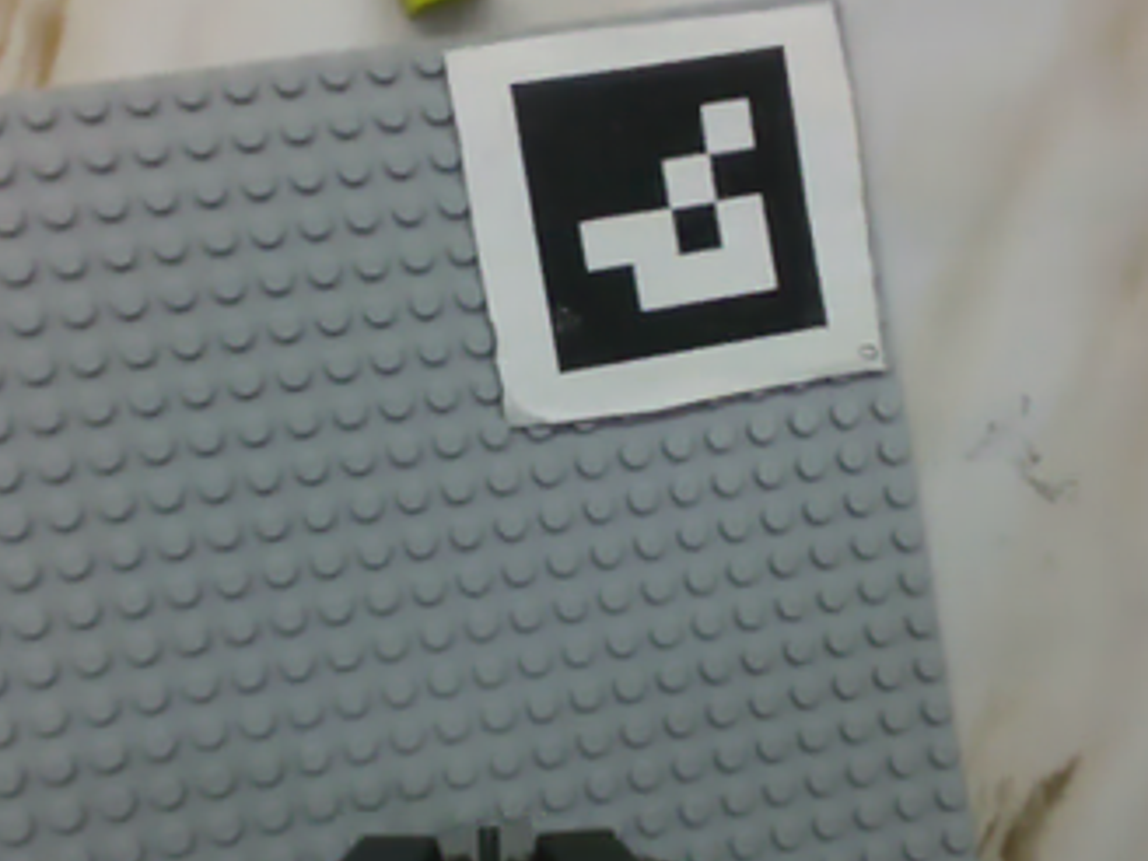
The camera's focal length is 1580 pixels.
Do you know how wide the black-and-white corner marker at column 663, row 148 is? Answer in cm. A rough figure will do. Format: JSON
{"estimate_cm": 7}
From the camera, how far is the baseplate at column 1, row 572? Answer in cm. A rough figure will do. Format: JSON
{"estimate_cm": 25}
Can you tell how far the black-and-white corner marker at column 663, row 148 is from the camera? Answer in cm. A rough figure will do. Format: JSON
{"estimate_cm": 28}
